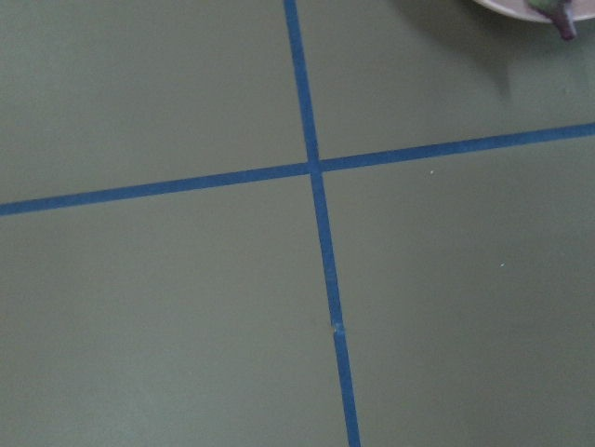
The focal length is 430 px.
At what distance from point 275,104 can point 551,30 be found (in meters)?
0.227

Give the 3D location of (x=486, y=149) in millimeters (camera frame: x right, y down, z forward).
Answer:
(152, -62, 349)

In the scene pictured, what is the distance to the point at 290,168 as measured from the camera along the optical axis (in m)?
0.353

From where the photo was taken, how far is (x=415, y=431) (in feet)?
1.200

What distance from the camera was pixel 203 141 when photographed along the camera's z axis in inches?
13.88

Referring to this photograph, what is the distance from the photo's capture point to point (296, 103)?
1.145 ft

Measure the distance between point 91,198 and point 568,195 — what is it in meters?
0.390

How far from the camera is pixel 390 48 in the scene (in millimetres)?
344

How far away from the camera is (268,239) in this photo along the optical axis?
357 millimetres

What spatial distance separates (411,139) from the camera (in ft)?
1.145

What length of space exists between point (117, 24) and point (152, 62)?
0.041 meters

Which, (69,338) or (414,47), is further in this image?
(69,338)

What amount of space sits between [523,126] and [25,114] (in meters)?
0.405

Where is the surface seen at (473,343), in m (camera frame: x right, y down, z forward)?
(0.146, 0.097, 0.360)

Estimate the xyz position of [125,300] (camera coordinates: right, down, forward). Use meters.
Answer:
(-0.145, 0.062, 0.364)

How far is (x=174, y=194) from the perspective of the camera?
356 mm

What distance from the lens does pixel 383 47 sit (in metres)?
0.344

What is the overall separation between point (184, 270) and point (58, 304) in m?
0.112

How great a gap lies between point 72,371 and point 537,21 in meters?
0.458
